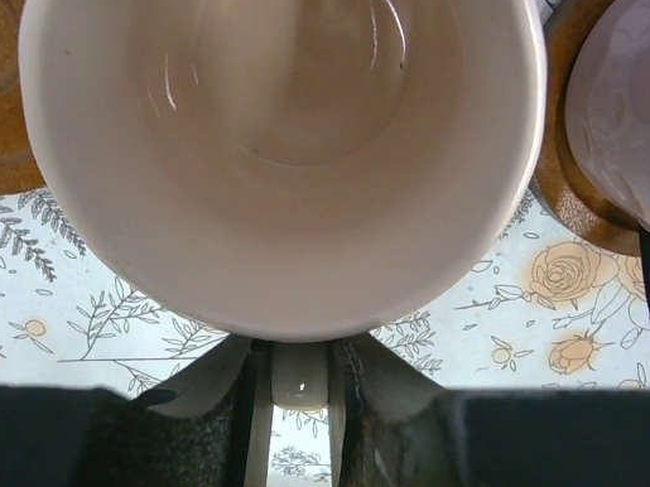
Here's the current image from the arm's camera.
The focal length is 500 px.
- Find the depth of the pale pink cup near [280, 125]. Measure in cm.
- About 14.8 cm.
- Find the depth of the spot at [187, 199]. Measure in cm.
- About 11.0 cm.
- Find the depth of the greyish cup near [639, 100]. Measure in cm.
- About 12.4 cm.
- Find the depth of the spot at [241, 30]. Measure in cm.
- About 13.7 cm.
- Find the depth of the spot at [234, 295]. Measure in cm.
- About 9.7 cm.
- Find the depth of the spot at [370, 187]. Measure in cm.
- About 12.0 cm.
